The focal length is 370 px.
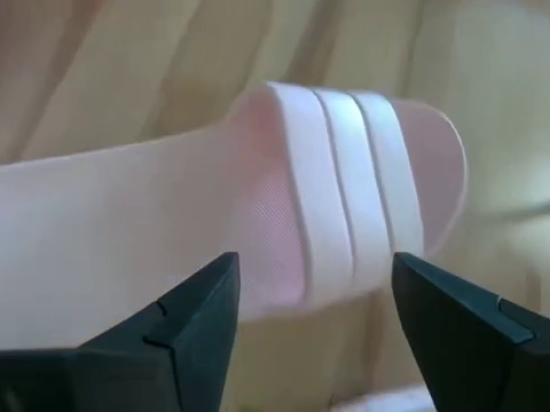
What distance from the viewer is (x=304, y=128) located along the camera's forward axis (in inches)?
5.72

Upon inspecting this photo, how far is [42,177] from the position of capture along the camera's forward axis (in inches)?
6.06

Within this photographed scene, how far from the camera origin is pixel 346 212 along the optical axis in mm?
147

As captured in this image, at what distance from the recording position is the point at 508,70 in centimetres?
28.1

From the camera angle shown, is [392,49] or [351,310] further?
[392,49]

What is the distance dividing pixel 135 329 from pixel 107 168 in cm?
11.6

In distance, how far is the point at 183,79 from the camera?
204 millimetres

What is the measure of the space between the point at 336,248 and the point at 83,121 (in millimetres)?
137

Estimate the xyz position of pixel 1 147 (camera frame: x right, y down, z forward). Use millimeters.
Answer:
(-124, -27, 174)

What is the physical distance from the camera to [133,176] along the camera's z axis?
0.163 metres

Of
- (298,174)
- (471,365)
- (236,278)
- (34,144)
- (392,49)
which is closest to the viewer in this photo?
(471,365)

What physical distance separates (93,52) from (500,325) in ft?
0.694

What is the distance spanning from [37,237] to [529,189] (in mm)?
295

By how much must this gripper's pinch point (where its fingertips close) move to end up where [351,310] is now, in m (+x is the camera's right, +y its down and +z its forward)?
(0.025, 0.037, 0.089)

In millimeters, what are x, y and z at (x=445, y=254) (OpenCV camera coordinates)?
(104, 30, 223)

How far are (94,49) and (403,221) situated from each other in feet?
0.576

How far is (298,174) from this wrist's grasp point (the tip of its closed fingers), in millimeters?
46

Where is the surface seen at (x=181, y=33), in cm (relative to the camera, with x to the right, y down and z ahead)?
(-5.2, -9.6, 21.1)

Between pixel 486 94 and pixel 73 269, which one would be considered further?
pixel 486 94

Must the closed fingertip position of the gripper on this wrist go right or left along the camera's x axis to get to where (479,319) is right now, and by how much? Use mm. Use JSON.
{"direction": "right", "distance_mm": 22}

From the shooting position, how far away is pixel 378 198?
0.507ft

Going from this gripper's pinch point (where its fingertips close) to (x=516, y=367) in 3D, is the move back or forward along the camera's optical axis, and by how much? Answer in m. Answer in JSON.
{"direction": "back", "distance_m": 0.051}

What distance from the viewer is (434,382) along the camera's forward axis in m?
0.082

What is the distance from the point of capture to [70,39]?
7.63 inches

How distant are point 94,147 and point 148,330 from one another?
0.148 m

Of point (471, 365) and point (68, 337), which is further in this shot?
point (68, 337)

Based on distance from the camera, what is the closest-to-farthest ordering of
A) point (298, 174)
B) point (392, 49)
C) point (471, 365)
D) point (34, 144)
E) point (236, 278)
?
point (471, 365) → point (236, 278) → point (298, 174) → point (34, 144) → point (392, 49)
